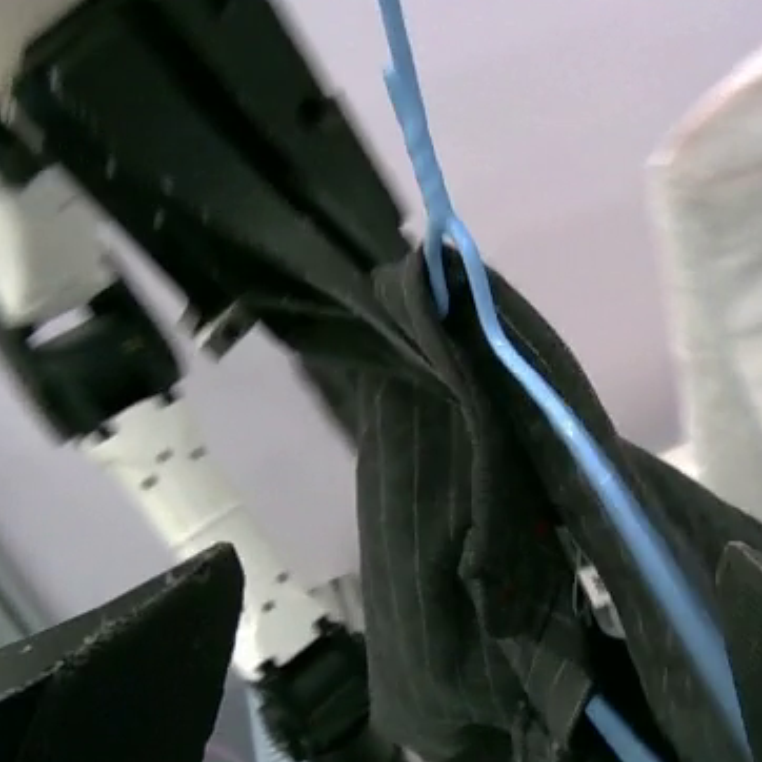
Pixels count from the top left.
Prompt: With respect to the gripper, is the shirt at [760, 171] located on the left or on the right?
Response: From what I can see, right.

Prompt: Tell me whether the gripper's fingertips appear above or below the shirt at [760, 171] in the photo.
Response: In the photo, the gripper's fingertips are below the shirt at [760, 171].

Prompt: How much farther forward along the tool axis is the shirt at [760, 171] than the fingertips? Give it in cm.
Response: 34.5 cm.

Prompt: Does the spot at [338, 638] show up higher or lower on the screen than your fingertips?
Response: The spot at [338, 638] is lower in the photo.

